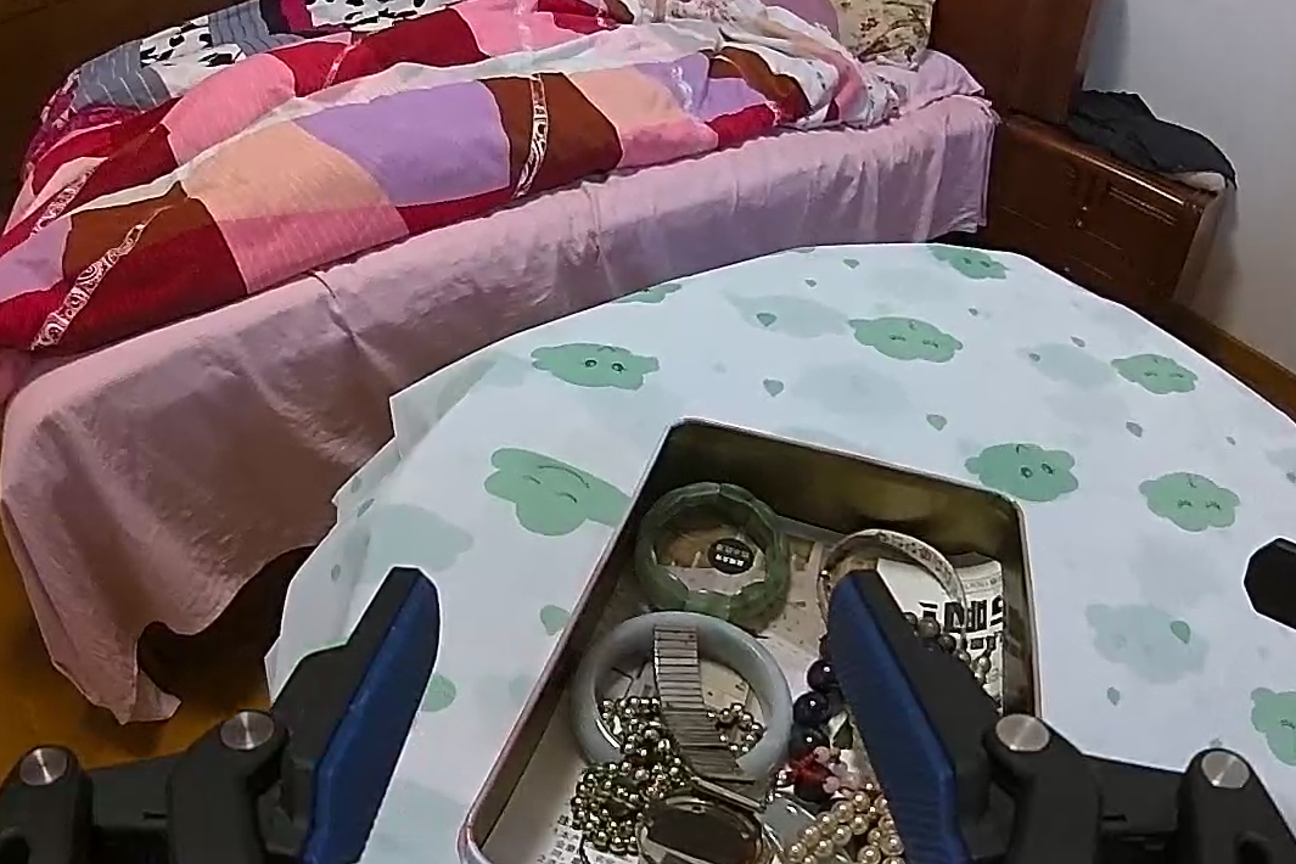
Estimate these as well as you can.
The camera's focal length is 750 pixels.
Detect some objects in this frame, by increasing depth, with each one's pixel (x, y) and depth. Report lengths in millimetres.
1. silver wristwatch: [701, 742], 200 mm
2. pale grey bangle: [628, 646], 244 mm
3. green jade bangle: [758, 604], 264 mm
4. silver bracelet: [857, 550], 303 mm
5. brown wooden nightstand: [1129, 235], 1334 mm

